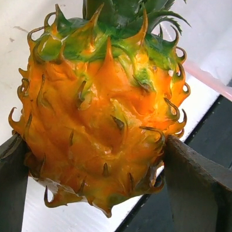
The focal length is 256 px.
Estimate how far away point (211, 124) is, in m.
0.319
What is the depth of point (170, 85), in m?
0.118
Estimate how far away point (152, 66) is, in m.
0.112
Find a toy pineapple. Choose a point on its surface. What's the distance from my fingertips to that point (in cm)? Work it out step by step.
Where the fingertips would meet: pixel (99, 141), depth ≈ 14.9 cm
Toy pineapple: pixel (101, 107), depth ≈ 10.7 cm
Ahead = object depth − fingertip depth = 10.7 − 14.9 = -4.2 cm
Right of the fingertips ≈ 0.1 cm
Down from the fingertips ≈ -1.9 cm
Distance = √(ahead² + right² + down²) = √((-4.2)² + 0.1² + (-1.9)²) = 4.6 cm
